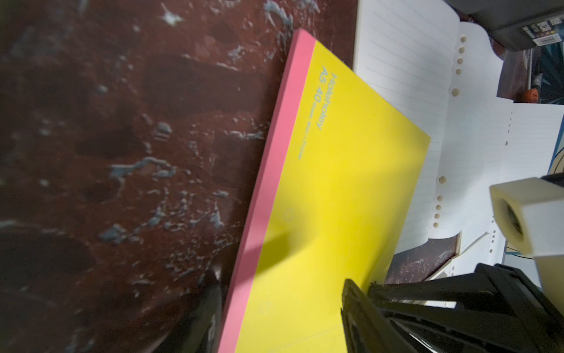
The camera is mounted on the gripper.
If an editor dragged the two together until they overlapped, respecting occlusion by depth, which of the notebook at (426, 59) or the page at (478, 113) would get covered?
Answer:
the page
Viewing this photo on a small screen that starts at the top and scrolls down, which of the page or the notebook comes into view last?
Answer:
the page
